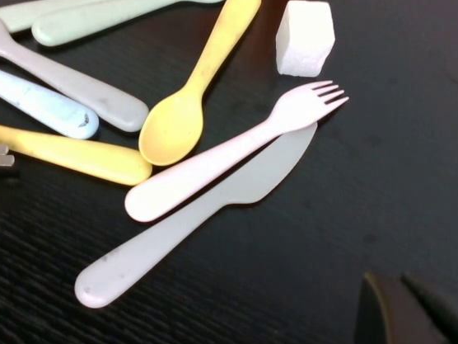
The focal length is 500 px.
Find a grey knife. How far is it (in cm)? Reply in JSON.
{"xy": [111, 275], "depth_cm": 25.5}
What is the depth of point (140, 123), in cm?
29.7
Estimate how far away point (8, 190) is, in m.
0.278
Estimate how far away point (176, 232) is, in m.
0.269
